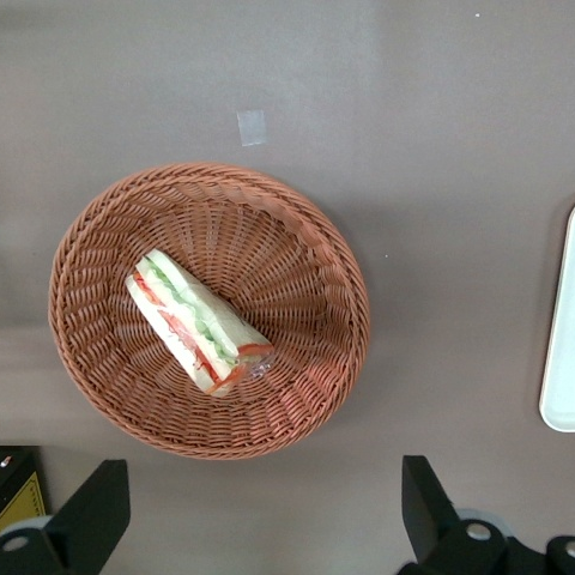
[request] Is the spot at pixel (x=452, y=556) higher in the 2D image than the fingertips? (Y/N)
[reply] N.
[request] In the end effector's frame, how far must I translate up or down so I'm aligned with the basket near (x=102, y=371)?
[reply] For the arm to point straight at the basket near (x=102, y=371), its up/down shift in the gripper frame is 7.5 centimeters down.
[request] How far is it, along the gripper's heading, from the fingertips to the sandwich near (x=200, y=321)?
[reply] The remaining forward travel before the fingers are even with the sandwich near (x=200, y=321) is 22.5 centimeters.
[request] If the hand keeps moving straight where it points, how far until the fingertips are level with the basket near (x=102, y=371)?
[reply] The remaining forward travel before the fingers are even with the basket near (x=102, y=371) is 29.5 centimeters.
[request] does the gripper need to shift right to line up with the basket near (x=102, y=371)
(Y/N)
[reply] N
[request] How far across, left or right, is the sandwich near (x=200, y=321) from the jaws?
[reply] Laterally, the sandwich near (x=200, y=321) lies away from the gripper tips by 6.7 centimeters to the left.
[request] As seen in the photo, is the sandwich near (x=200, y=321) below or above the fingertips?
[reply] In the photo, the sandwich near (x=200, y=321) is above the fingertips.
